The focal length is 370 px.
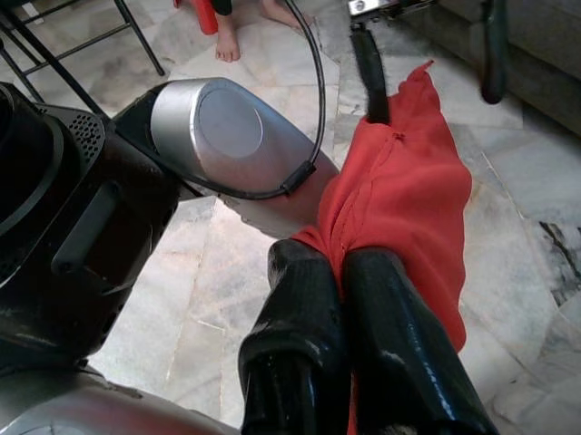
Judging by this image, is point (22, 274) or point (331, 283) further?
point (22, 274)

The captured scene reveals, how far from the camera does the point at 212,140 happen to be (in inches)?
9.80

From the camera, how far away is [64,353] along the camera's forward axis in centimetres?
20.9

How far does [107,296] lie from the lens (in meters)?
0.221

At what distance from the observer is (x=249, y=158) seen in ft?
0.862

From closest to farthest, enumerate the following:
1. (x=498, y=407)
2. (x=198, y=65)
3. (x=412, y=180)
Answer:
1. (x=412, y=180)
2. (x=498, y=407)
3. (x=198, y=65)

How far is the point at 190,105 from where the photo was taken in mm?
244

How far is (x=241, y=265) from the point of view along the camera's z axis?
93.7 cm

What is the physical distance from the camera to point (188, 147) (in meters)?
0.246

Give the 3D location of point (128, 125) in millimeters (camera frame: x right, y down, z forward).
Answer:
(-110, -60, 251)

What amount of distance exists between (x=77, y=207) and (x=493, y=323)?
84.3 centimetres

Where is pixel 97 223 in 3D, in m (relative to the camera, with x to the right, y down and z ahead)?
(-0.104, 0.005, 0.199)

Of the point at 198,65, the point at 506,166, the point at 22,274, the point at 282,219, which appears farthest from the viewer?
the point at 198,65

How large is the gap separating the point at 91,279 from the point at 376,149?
169 mm

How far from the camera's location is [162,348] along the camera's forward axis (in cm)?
86.5

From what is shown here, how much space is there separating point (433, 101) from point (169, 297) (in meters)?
0.875

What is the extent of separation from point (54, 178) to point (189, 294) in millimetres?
783

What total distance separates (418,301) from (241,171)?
0.210 m

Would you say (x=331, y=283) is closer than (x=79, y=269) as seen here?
Yes

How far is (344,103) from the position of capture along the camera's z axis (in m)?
1.154

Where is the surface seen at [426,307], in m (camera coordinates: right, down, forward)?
(0.024, 0.016, 0.064)

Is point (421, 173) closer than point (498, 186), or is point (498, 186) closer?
point (421, 173)

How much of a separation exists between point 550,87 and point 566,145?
0.179 meters
